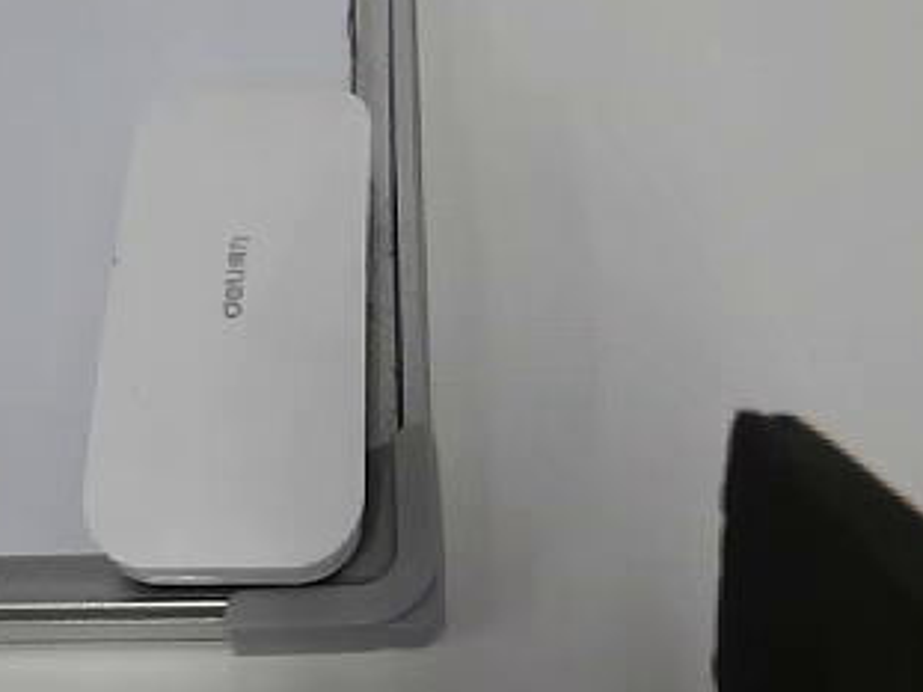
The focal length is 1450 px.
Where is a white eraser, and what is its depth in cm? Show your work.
Position in the image: (227, 473)
Edge pixels: (104, 334), (362, 339)
Apparent size = sqrt((362 - 104)^2 + (339 - 334)^2) = 258 px
Real size: about 6.4 cm
Distance = focal length * real size / apparent size = 1450 * 6.4 / 258 = 36.0 cm
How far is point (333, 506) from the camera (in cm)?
32.6
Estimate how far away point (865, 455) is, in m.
0.357
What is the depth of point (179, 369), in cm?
35.1
